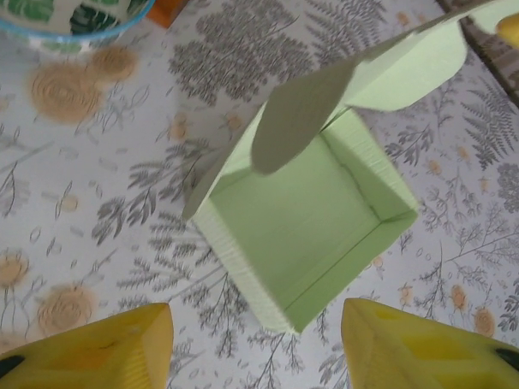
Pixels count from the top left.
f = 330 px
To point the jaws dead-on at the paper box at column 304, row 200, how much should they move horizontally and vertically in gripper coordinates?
right by 4.1cm, then down by 5.2cm
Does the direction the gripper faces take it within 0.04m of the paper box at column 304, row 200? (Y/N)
N
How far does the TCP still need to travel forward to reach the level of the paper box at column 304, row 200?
17.8cm
